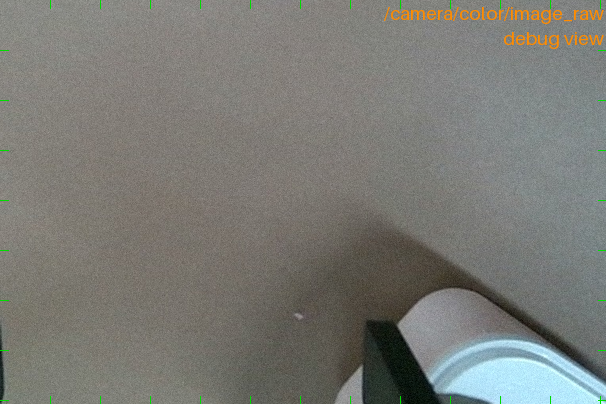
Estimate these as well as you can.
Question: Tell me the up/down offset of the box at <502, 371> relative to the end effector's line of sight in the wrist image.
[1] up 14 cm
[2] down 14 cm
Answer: [2] down 14 cm

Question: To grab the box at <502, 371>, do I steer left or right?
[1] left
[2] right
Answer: [2] right

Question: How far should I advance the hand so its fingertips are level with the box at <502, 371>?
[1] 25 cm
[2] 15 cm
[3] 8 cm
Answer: [1] 25 cm

